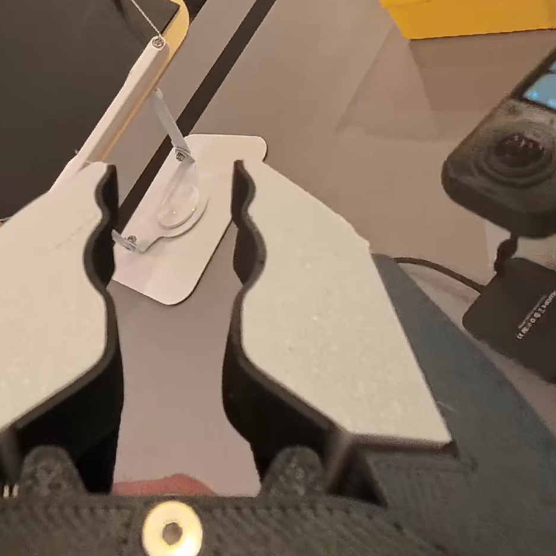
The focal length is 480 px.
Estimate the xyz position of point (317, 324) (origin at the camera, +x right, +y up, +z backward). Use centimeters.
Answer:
(0.5, -0.7, -8.2)

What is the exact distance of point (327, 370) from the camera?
0.250 ft

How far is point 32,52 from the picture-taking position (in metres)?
0.409

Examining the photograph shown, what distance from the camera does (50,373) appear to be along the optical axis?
0.220 ft

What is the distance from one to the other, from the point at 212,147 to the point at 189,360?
0.276m

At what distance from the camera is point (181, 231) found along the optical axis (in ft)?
1.793

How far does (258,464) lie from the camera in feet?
1.244

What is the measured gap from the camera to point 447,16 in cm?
46.2

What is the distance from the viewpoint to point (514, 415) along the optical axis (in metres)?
0.076

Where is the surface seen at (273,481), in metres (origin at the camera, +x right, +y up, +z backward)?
(-0.001, -0.023, -0.062)

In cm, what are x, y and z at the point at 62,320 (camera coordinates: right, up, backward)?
(-3.5, -0.7, -7.4)

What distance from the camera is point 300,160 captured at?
0.517 meters

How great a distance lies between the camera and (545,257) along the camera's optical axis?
370 mm
